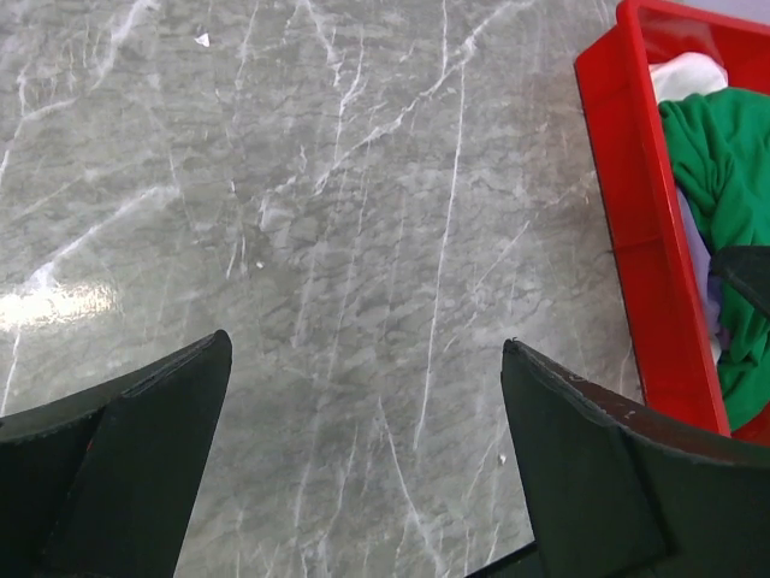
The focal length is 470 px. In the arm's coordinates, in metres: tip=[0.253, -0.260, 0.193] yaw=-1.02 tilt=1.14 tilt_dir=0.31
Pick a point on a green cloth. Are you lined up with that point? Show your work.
Green cloth: pixel (717, 133)
Spot straight below the gripper: (247, 366)
Gap right in the image ≈ 0.375 m
Gap up in the image ≈ 0.213 m
Image right, in the arm's axes = (cos(yaw), sin(yaw)) = (cos(-1.02), sin(-1.02)) = (0.523, -0.852)
Image up, in the arm's axes = (-sin(yaw), cos(yaw)) = (0.852, 0.523)
Move = gap right × image right + gap up × image up = 0.375 × (0.523, -0.852) + 0.213 × (0.852, 0.523) = (0.378, -0.208) m
New position = tip + move = (0.253, -0.260) + (0.378, -0.208) = (0.631, -0.468) m
Distance to move = √(0.378² + (-0.208)²) = 0.431 m
Lined up (within 0.02 m)? 0.431 ≥ 0.02, so no
